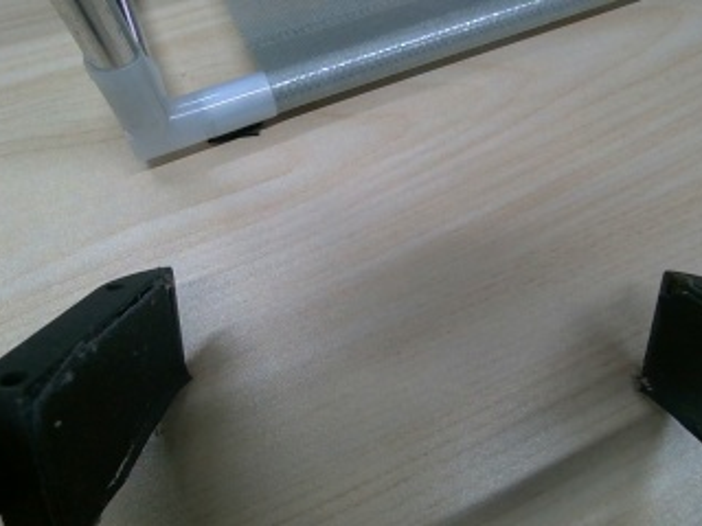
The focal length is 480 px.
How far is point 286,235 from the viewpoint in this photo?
11.3 cm

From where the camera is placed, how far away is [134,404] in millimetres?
73

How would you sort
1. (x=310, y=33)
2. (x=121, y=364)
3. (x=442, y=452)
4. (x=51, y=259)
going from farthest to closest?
(x=310, y=33) > (x=51, y=259) > (x=442, y=452) > (x=121, y=364)

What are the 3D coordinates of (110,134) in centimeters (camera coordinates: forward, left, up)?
(12.8, 6.3, 3.4)

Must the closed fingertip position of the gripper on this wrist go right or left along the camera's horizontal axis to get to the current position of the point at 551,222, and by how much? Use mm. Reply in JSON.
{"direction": "right", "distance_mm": 33}

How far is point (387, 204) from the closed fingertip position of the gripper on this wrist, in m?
0.02

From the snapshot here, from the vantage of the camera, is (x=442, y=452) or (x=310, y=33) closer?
(x=442, y=452)

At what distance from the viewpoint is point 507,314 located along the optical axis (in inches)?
4.01

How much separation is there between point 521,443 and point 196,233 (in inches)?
3.32

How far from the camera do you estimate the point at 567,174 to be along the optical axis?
4.61 inches

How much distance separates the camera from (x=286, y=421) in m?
0.09

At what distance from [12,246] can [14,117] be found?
0.04 m

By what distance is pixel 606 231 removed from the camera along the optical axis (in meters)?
0.11

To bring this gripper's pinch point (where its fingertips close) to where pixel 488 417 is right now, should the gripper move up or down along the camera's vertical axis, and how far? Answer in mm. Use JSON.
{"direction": "down", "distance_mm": 23}

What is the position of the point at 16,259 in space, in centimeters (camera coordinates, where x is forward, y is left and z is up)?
(11.3, 7.7, 0.1)

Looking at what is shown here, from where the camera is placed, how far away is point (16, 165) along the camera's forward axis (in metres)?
0.12

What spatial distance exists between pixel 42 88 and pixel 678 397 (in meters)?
0.17

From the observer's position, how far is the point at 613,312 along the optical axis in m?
0.10

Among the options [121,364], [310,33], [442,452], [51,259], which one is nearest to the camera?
[121,364]

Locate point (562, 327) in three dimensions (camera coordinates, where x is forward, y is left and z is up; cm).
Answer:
(10.0, -4.5, -1.4)

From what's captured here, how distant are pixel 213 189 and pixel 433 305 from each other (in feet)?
0.20

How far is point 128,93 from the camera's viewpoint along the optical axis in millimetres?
101

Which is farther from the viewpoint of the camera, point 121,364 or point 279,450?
point 279,450

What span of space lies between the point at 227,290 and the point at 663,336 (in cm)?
8.6

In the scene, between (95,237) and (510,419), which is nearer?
(510,419)

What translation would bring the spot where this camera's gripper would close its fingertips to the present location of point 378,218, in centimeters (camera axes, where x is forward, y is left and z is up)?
(0.1, 0.8, 1.8)

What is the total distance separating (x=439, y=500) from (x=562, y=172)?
82 mm
